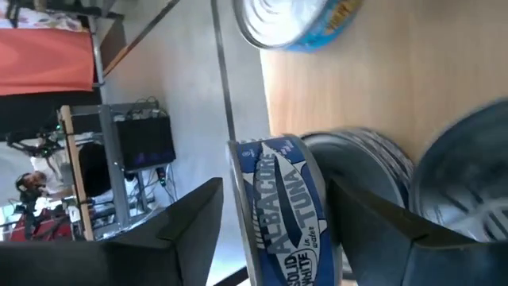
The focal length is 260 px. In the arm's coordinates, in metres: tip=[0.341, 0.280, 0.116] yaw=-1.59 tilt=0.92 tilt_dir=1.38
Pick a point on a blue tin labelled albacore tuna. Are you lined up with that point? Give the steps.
Blue tin labelled albacore tuna: pixel (283, 208)
Spot straight below the gripper: (279, 190)
Offset right in the image ≈ 0.012 m
Offset up in the image ≈ -0.001 m
Image right, in the arm's axes = (cos(yaw), sin(yaw)) = (cos(-1.59), sin(-1.59)) = (-0.019, -1.000)
Image up, in the arm's axes = (-sin(yaw), cos(yaw)) = (1.000, -0.019)
Move = offset right × image right + offset up × image up = 0.012 × (-0.019, -1.000) + (-0.001) × (1.000, -0.019) = (-0.001, -0.012) m
Target = tip + move = (0.341, 0.280) + (-0.001, -0.012) = (0.340, 0.268) m
Length of the move = √((-0.001)² + (-0.012)²) = 0.012 m
Lined up (within 0.02 m)? 0.012 < 0.02, so yes
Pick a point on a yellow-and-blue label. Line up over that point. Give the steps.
Yellow-and-blue label: pixel (325, 28)
Spot straight below the gripper: (279, 190)
Offset right in the image ≈ -0.024 m (as if seen from straight overhead; perspective puts the point's pixel right of the landing spot)
Offset up in the image ≈ 0.076 m
Image right, in the arm's axes = (cos(yaw), sin(yaw)) = (cos(-1.59), sin(-1.59)) = (-0.019, -1.000)
Image up, in the arm's axes = (-sin(yaw), cos(yaw)) = (1.000, -0.019)
Move = offset right × image right + offset up × image up = -0.024 × (-0.019, -1.000) + 0.076 × (1.000, -0.019) = (0.076, 0.023) m
Target = tip + move = (0.341, 0.280) + (0.076, 0.023) = (0.417, 0.303) m
Length of the move = √(0.076² + 0.023²) = 0.079 m
Lined up before moving (within 0.02 m)? 0.079 ≥ 0.02, so no
